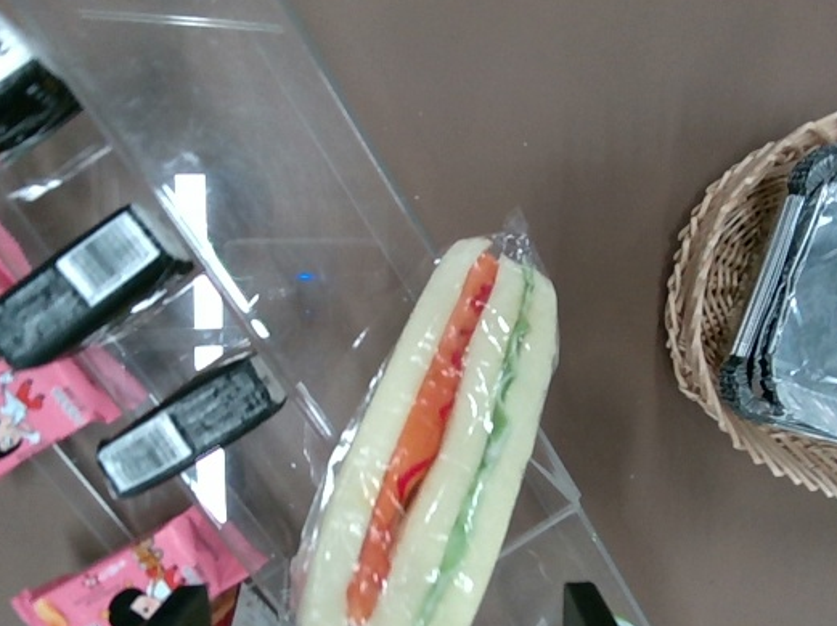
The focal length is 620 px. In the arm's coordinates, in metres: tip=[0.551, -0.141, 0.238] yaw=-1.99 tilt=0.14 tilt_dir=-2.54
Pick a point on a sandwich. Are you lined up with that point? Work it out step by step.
Sandwich: pixel (431, 458)
Where the gripper would land: (392, 589)
Offset right in the picture ≈ 0.013 m
Offset up in the picture ≈ 0.024 m
Picture right, in the arm's axes = (cos(yaw), sin(yaw)) = (cos(-1.99), sin(-1.99)) = (-0.407, -0.913)
Picture up, in the arm's axes = (-sin(yaw), cos(yaw)) = (0.913, -0.407)
Move = offset right × picture right + offset up × picture up = 0.013 × (-0.407, -0.913) + 0.024 × (0.913, -0.407) = (0.017, -0.022) m
Goal = tip + move = (0.551, -0.141) + (0.017, -0.022) = (0.568, -0.163) m
Distance to move = √(0.017² + (-0.022)²) = 0.028 m
Lined up (within 0.02 m)? 0.028 ≥ 0.02, so no
